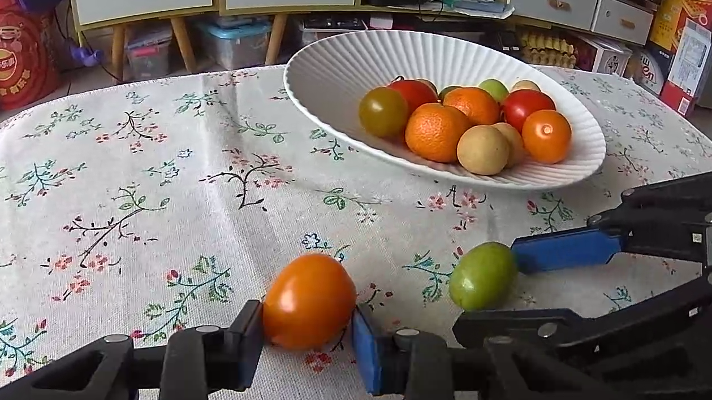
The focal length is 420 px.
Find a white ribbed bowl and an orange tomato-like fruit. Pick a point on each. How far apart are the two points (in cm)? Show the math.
White ribbed bowl: at (330, 74), depth: about 27.1 cm
Orange tomato-like fruit: at (311, 299), depth: about 13.8 cm
Difference in the image plane: about 12.3 cm
Depth difference = 27.1 - 13.8 = 13.3 cm
Straight-line distance = sqrt(difference in the image plane^2 + depth difference^2) = sqrt(12.3^2 + 13.3^2) = 18.1 cm
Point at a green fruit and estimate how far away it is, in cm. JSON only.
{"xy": [481, 281], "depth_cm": 16.0}
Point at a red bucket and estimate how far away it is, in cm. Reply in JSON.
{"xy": [13, 36], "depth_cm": 86.1}
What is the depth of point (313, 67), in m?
0.266
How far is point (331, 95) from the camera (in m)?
0.255
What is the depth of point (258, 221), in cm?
20.6
